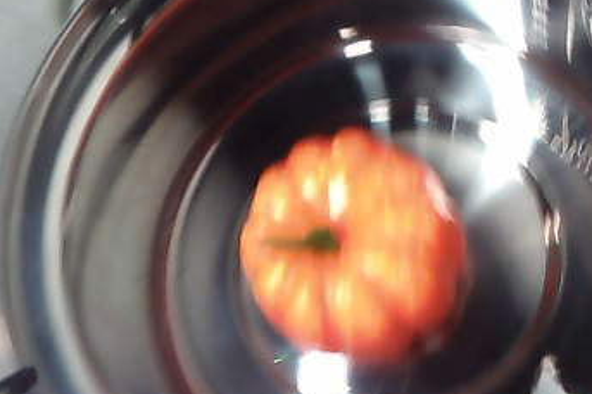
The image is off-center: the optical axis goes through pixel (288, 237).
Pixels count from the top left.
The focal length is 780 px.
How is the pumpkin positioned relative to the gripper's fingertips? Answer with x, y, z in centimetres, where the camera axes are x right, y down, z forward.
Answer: 2.1, -2.3, 11.6
